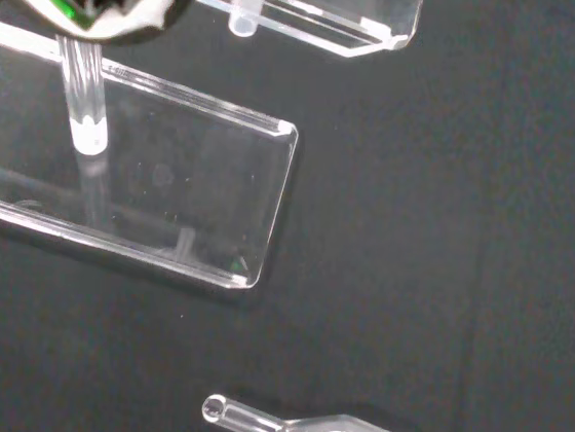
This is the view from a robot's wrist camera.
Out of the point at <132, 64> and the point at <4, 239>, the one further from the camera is the point at <132, 64>.
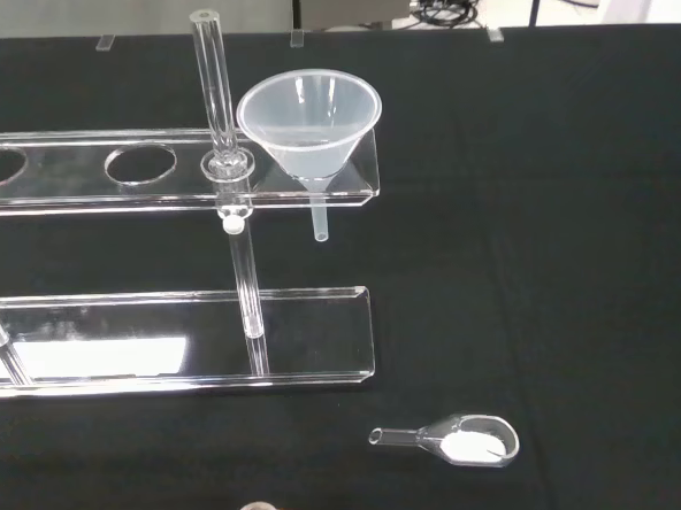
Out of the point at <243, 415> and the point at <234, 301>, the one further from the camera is the point at <234, 301>.
